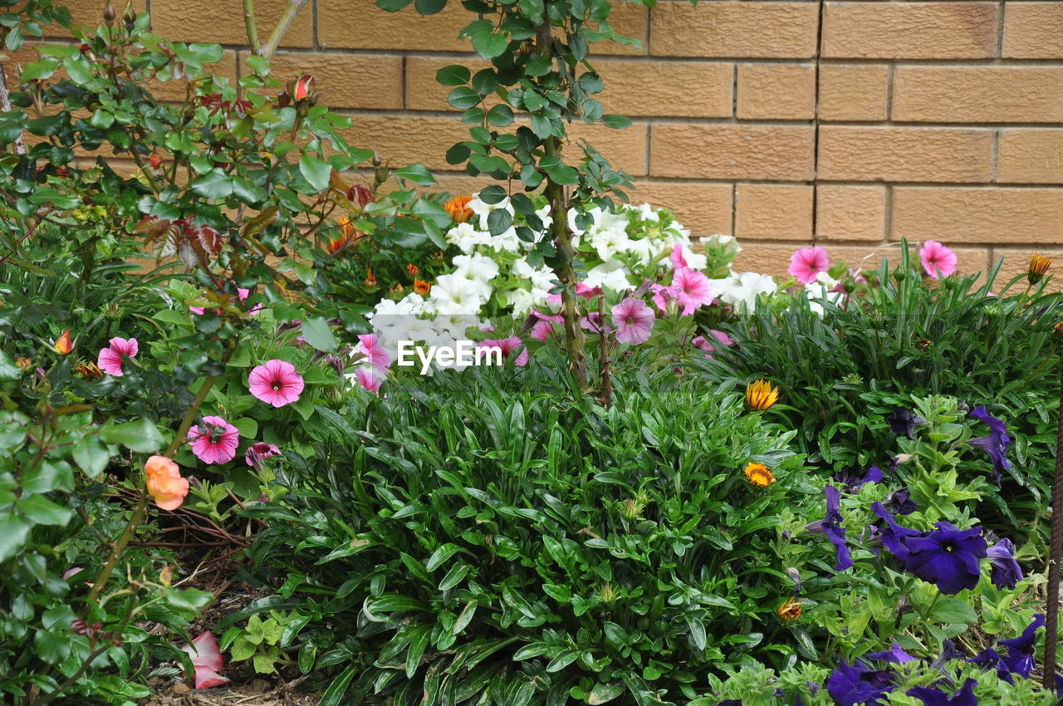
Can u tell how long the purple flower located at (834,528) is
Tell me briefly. That's around 7.3 cm.
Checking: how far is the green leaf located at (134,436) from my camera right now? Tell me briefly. 89.2 cm, roughly.
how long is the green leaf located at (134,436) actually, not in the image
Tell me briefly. That's around 4.4 cm.
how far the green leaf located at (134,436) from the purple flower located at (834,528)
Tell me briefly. About 58.7 cm, straight-line.
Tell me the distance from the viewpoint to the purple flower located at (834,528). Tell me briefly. Roughly 109.4 cm.
